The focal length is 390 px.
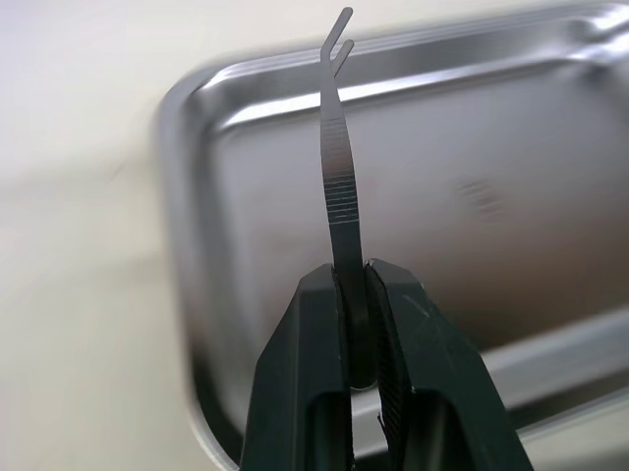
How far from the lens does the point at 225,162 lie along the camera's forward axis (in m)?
0.21

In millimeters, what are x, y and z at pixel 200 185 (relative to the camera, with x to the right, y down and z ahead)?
(-59, -26, 198)

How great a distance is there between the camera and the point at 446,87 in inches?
9.72

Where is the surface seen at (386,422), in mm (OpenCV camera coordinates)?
(13, 34, 70)

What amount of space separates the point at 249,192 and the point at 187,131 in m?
0.06

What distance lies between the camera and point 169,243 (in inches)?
7.12

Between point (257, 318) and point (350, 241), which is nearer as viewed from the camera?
point (350, 241)

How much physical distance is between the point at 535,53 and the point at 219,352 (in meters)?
0.28

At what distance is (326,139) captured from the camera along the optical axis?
0.10 metres

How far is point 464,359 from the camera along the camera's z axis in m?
0.06

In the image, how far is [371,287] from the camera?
83 millimetres

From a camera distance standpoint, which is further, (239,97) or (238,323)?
(239,97)

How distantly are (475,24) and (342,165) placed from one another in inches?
9.02

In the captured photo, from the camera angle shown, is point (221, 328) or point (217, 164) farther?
point (217, 164)

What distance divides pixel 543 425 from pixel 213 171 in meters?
0.18

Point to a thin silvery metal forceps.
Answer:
(334, 147)

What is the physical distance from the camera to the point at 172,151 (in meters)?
0.22

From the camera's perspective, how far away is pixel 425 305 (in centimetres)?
7.2
